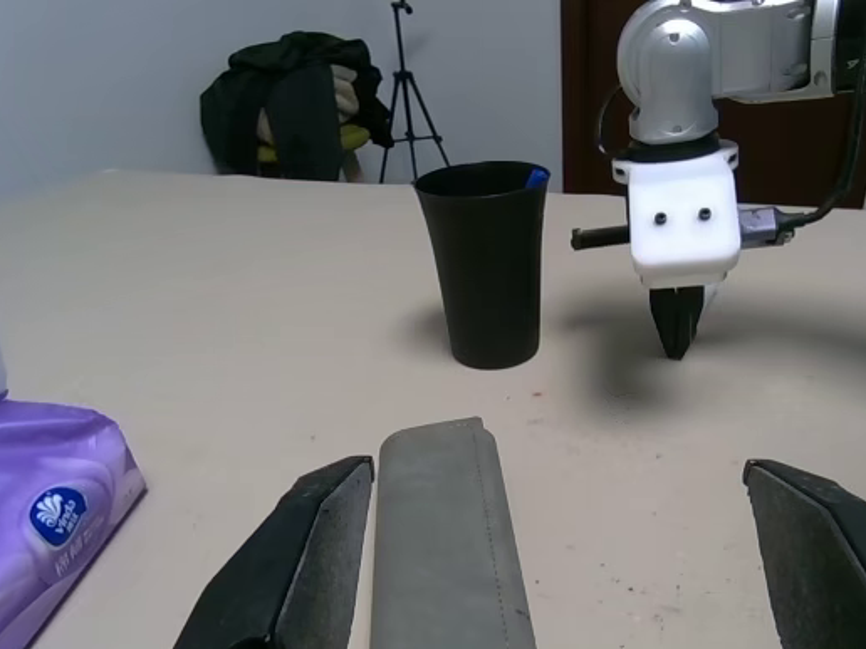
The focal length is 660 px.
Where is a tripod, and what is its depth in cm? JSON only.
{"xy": [403, 79], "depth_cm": 222.6}
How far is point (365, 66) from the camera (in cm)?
166.4
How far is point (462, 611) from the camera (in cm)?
23.0
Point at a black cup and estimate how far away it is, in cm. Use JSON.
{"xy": [482, 208], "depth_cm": 35.7}
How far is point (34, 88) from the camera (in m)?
1.327
